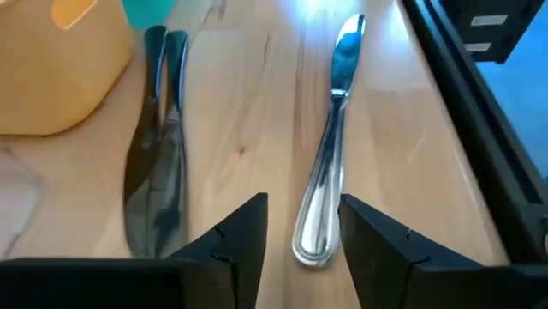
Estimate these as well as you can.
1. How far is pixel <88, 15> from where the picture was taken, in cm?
17.8
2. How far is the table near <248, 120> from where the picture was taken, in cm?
18.3
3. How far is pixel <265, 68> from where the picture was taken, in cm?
21.7
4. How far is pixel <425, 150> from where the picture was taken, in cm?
15.7
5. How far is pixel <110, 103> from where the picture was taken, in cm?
20.8
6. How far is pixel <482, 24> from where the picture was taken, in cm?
41.7
